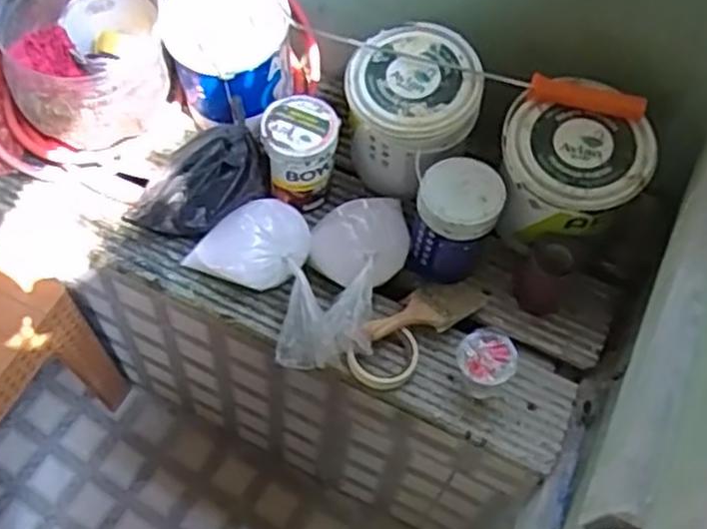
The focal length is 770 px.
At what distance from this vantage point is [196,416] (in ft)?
5.057

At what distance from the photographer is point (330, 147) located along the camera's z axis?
3.530 feet

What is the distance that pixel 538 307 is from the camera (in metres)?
1.108

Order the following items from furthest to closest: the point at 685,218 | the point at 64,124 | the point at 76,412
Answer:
1. the point at 76,412
2. the point at 64,124
3. the point at 685,218

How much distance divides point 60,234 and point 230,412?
1.610 feet

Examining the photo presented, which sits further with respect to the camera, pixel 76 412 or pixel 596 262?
pixel 76 412

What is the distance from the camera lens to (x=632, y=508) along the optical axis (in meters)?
0.729

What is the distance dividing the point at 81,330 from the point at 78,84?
448 millimetres

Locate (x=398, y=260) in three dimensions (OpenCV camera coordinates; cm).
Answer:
(6.1, -0.6, 109.7)

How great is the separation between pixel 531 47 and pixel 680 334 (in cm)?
44.7

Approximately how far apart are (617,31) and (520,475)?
0.596 metres

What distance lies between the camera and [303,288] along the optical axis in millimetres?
1061

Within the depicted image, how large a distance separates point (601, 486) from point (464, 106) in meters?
0.502

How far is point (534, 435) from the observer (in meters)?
1.032

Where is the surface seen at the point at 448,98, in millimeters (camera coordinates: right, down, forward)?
(122, -218, 1034)

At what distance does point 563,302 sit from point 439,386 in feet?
0.697

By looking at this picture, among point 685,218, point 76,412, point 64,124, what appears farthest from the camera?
point 76,412

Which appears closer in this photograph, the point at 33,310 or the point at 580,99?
the point at 580,99

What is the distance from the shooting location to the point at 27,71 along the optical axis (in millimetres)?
1021

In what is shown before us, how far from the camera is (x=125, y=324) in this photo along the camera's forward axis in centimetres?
128.6

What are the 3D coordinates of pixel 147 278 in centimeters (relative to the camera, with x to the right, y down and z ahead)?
(-30.6, 2.1, 110.7)

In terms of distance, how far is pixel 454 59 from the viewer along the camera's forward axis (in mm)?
1069

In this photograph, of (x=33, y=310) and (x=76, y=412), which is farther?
(x=76, y=412)
